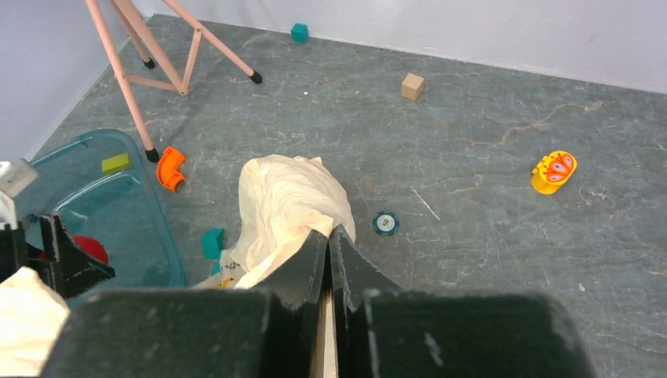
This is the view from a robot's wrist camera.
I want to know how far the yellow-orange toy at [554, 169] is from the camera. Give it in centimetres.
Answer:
49.3
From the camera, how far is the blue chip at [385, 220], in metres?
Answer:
0.517
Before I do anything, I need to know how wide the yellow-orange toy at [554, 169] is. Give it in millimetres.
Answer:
44
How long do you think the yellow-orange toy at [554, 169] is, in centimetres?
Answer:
7.0
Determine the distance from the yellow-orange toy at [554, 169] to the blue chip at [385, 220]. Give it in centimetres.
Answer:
25.7
